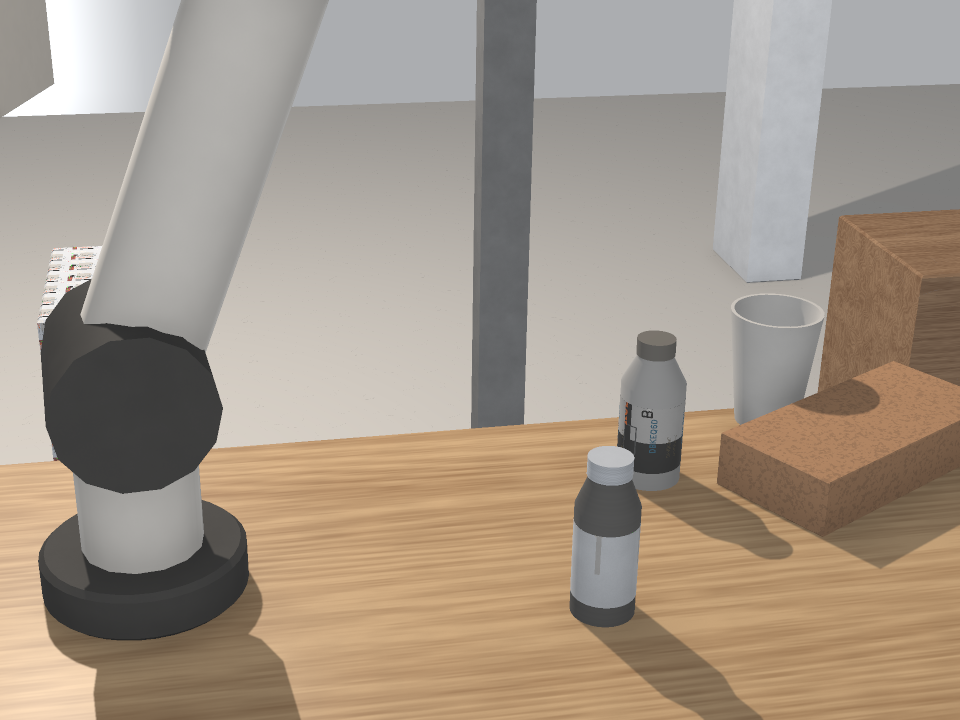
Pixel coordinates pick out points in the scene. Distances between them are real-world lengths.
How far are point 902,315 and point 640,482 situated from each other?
4.567 ft

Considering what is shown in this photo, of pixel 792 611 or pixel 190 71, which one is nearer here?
pixel 190 71

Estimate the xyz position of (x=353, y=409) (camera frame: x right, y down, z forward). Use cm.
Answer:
(-26.5, 10.4, 301.7)

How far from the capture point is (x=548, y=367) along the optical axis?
3.227m

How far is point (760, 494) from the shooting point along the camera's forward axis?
3.609ft

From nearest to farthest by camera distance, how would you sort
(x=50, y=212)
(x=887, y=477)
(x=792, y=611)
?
(x=792, y=611) < (x=887, y=477) < (x=50, y=212)

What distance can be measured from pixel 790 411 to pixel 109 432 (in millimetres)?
547

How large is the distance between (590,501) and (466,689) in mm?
142

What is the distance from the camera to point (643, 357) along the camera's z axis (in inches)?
43.01

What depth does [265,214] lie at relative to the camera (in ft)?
13.731

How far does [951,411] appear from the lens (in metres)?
1.155

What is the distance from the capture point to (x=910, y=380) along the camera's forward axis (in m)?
1.209

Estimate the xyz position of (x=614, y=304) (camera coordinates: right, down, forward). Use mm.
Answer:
(334, -138, 3581)

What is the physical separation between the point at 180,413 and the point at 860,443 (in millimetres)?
523

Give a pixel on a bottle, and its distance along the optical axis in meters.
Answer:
(653, 411), 1.095 meters

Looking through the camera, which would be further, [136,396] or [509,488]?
[509,488]

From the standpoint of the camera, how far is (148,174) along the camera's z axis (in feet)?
2.804

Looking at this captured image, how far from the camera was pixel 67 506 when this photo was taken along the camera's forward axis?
1.088 m
